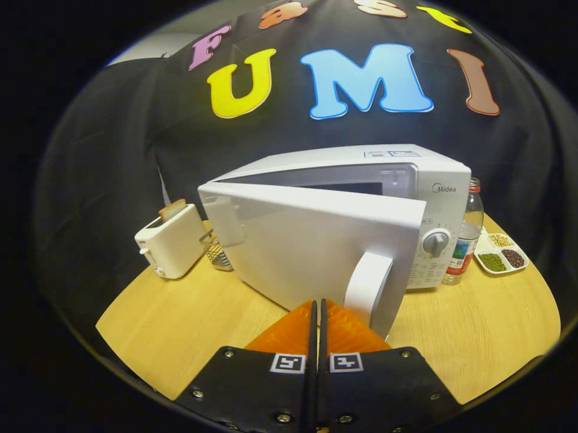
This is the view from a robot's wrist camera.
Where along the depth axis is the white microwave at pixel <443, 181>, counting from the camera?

16.6 centimeters.

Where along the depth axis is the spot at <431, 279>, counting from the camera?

23.7 centimeters.

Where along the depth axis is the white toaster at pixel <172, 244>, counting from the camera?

45.9 centimeters.

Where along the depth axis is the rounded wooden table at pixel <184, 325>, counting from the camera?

31.1 centimeters.

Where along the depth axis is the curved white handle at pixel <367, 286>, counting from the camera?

10.8 centimeters.

